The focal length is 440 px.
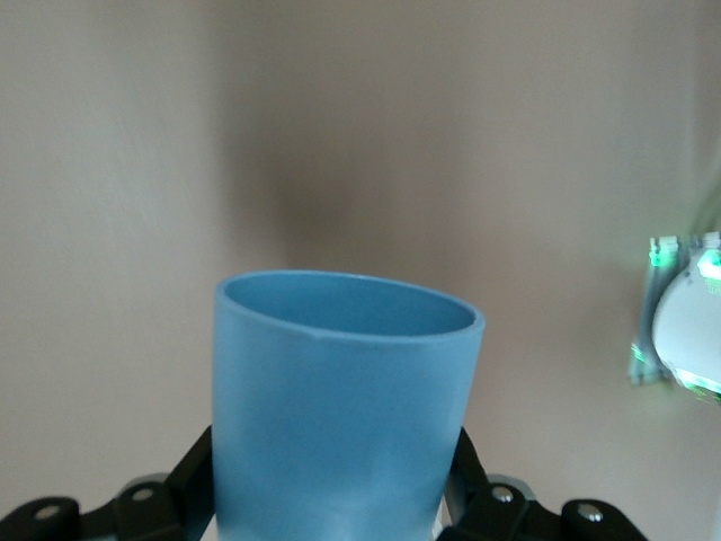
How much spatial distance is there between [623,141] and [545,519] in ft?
1.358

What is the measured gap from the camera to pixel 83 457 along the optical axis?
1.021 feet

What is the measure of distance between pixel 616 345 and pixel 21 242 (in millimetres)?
539

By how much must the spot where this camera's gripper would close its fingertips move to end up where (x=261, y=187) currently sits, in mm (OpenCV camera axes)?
(-61, -124, 141)

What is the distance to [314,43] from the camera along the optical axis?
297mm

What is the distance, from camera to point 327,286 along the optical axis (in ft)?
0.588

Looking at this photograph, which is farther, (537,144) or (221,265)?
(537,144)

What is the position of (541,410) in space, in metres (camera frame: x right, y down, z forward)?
(0.185, 0.141, 0.454)

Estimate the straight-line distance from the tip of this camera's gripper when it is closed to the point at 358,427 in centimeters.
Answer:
6.4

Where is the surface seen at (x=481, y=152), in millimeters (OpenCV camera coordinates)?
(97, -102, 361)

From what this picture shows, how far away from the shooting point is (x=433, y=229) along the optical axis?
359 mm

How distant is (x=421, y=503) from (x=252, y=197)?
0.777ft

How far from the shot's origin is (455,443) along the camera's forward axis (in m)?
0.133

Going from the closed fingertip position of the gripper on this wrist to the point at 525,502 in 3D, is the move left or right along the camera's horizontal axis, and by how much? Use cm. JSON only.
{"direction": "right", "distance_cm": 5.0}

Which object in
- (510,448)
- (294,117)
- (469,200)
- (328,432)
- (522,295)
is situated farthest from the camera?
(510,448)

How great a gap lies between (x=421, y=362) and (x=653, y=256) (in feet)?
1.518

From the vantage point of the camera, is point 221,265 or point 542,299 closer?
point 221,265

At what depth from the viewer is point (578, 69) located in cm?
37.9

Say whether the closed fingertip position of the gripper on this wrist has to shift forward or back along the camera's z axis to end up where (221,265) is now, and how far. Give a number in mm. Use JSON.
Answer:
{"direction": "forward", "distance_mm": 143}

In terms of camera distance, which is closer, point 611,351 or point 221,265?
point 221,265

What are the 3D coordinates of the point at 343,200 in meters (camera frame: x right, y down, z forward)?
(-0.016, -0.056, 0.327)

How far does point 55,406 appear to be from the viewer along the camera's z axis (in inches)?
11.72

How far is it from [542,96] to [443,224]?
14.1 cm

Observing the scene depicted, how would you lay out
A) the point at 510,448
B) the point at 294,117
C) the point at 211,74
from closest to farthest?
the point at 211,74, the point at 294,117, the point at 510,448

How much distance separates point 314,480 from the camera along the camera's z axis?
10.9 centimetres

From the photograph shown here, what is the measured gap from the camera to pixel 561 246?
1.357ft

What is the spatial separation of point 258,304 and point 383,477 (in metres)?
0.080
